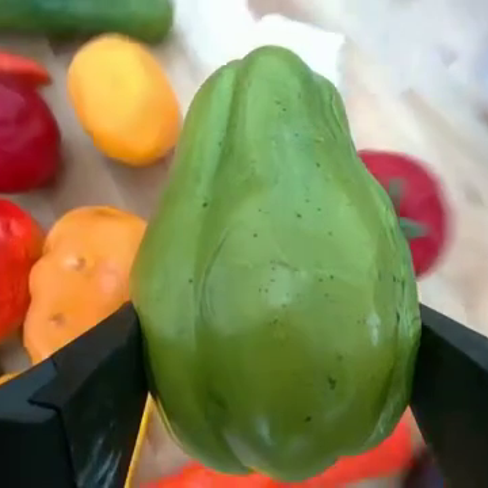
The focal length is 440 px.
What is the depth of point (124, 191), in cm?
27.4
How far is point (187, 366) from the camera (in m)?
0.088
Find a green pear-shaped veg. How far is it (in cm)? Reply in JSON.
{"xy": [275, 258], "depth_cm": 8.6}
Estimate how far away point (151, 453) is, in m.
0.232
